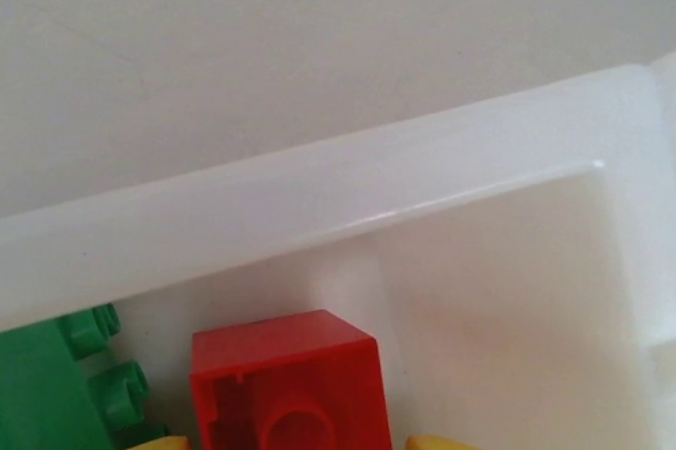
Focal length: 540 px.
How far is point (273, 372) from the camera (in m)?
0.09
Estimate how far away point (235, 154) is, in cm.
12.6
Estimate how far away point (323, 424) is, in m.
0.09
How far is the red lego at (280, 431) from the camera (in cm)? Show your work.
Actual span ≈ 3.1 cm
Edges: (204, 446), (386, 412)
Apparent span = √((386 − 204)² + (446 − 412)²) = 185 px
Distance = focal length × actual span ÷ apparent span = 540 × 3.1 ÷ 185 = 9.0 cm
